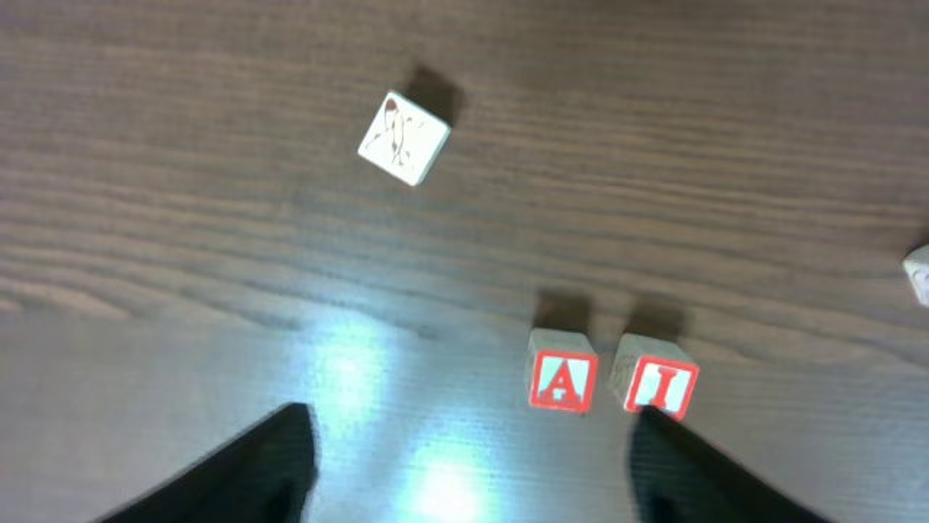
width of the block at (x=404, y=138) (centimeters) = 3
